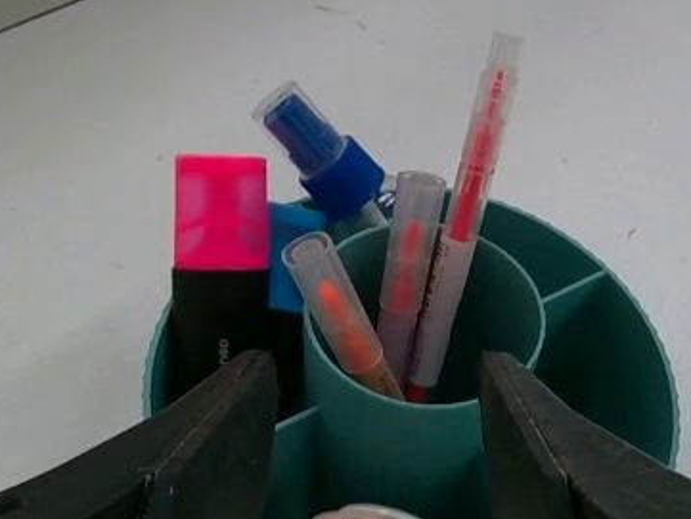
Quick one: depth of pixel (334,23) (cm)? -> approximately 51 cm
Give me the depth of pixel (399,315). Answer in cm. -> approximately 21 cm
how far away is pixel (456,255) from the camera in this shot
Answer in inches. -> approximately 8 in
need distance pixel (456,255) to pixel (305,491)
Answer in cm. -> approximately 8 cm
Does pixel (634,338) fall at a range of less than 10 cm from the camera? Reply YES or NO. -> NO
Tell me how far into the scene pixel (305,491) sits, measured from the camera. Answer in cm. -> approximately 21 cm
